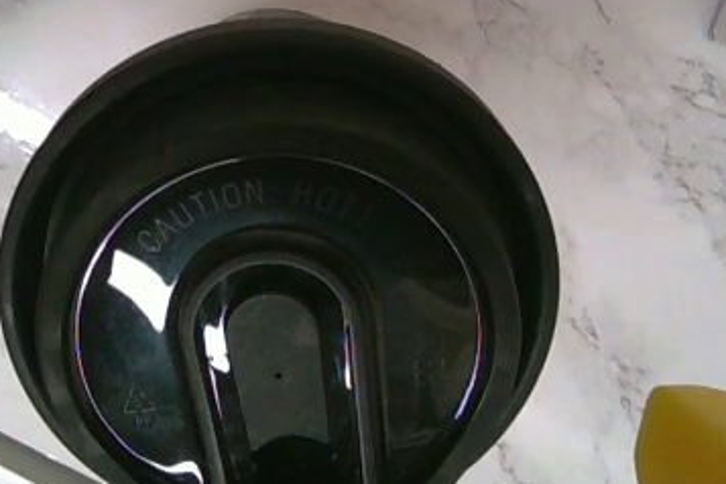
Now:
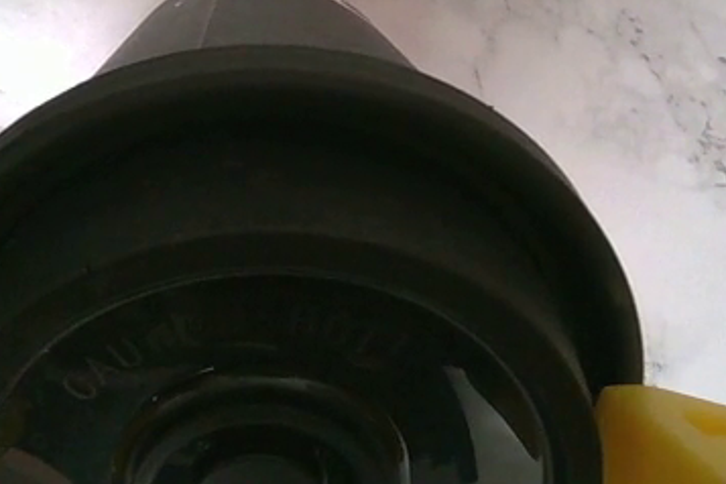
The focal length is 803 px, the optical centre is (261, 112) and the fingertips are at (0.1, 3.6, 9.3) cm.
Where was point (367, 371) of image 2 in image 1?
[347, 230]
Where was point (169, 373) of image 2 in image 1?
[212, 231]
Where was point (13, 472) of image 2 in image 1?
[102, 306]
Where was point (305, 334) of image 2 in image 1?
[304, 202]
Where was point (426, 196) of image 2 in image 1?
[384, 114]
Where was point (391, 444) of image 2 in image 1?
[362, 286]
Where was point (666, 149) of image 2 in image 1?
[632, 167]
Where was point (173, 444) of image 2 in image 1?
[215, 279]
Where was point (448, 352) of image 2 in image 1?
[403, 218]
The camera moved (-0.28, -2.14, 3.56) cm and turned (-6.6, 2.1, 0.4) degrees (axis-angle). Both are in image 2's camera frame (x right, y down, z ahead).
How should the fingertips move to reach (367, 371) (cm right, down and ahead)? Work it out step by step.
Match in image 1: (347, 230)
Lens distortion: small
Without the rotation = (347, 230) rotated by (6.6, -2.1, -0.4) degrees = (317, 136)
Disparity in y = 136 - 371 = -235 px
Pixels from centre = 136 - 112 = 24 px
Depth = (focal length * move down - pixels from centre * move ahead) / disparity = (803 * (-2.14) - 24 * 3.56) / (-235) = (-1718.42 - 85.44) / (-235) = -1803.86 / (-235) = 7.7 cm
Right of the camera = (x - centre x) * depth / focal length = (367 - 261) * 7.7 / 803 = 1.0 cm
Down from the camera = (y - centre y) * depth / focal length = (371 - 112) * 7.7 / 803 = 2.5 cm
From the fingertips = (right, down, depth) - fingertips = (1.0, 2.5, 7.7) - (0.1, 3.6, 9.3) = (0.9, -1.1, -1.6) cm
Between the fingers? maybe
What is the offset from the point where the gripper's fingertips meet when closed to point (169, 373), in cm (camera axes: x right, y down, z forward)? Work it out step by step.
Match in image 1: (212, 231)
Lens distortion: small
Without the rotation = (212, 231) rotated by (6.6, -2.1, -0.4) degrees = (184, 138)
Disparity in y = 138 - 373 = -235 px
Pixels from centre = 138 - 112 = 26 px
Depth = (focal length * move down - pixels from centre * move ahead) / disparity = (803 * (-2.14) - 26 * 3.56) / (-235) = (-1718.42 - 92.56) / (-235) = -1810.98 / (-235) = 7.7 cm
Right of the camera = (x - centre x) * depth / focal length = (169 - 261) * 7.7 / 803 = -0.9 cm
Down from the camera = (y - centre y) * depth / focal length = (373 - 112) * 7.7 / 803 = 2.5 cm
From the fingertips = (right, down, depth) - fingertips = (-0.9, 2.5, 7.7) - (0.1, 3.6, 9.3) = (-1.0, -1.1, -1.6) cm
Between the fingers? maybe
